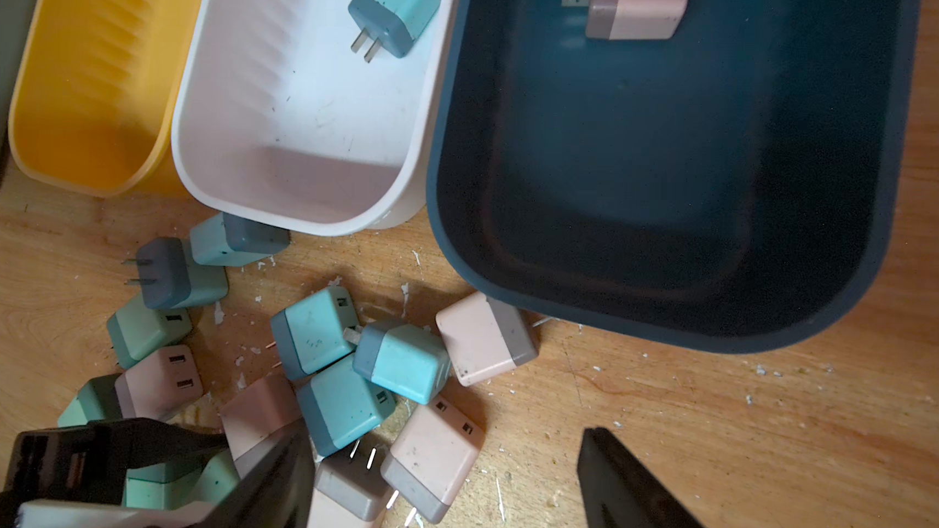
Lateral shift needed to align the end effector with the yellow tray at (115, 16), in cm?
28.5 centimetres to the left
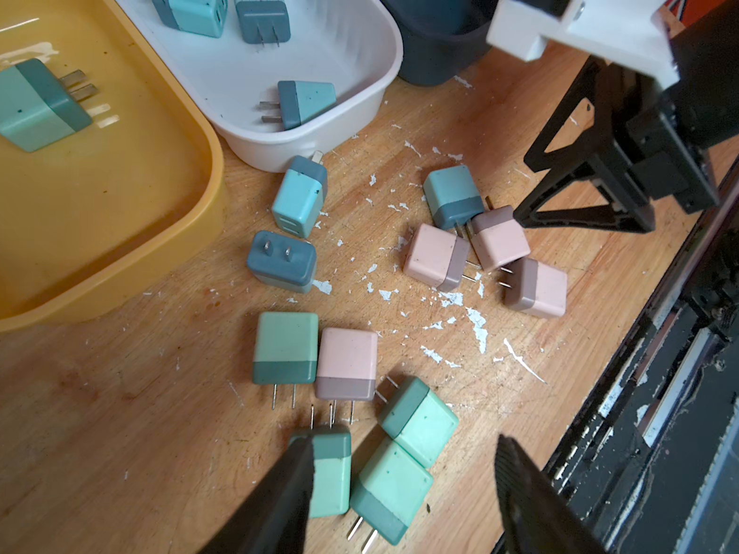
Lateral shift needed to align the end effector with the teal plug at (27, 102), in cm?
24.8 centimetres to the left
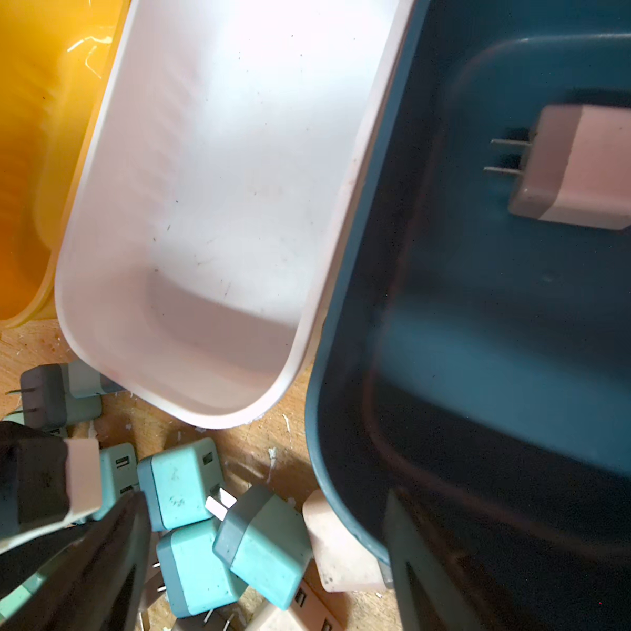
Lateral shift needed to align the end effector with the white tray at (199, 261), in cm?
5.0 centimetres to the left
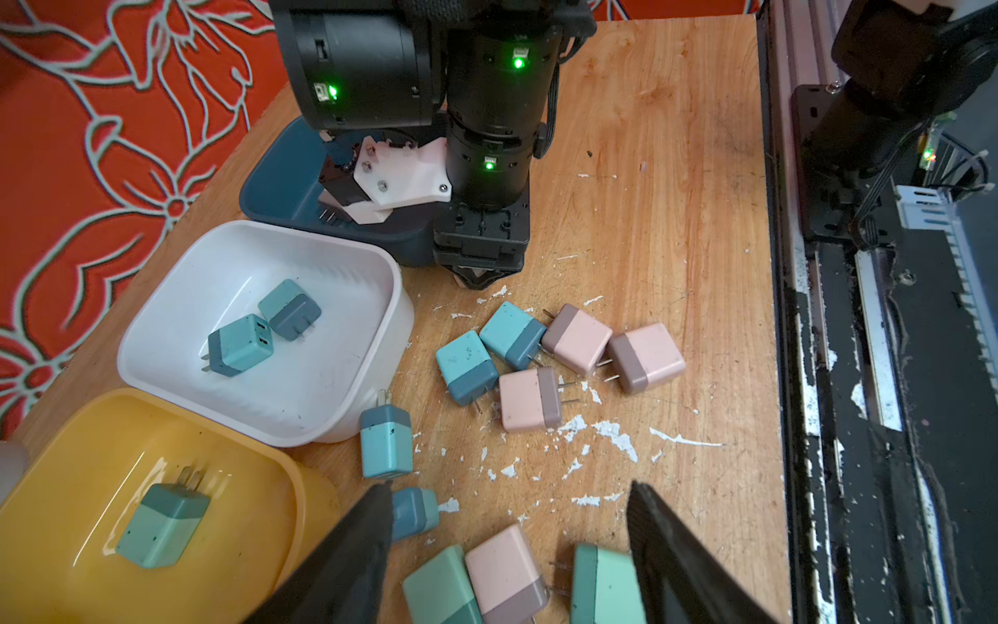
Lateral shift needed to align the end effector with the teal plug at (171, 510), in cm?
25.8 centimetres to the left
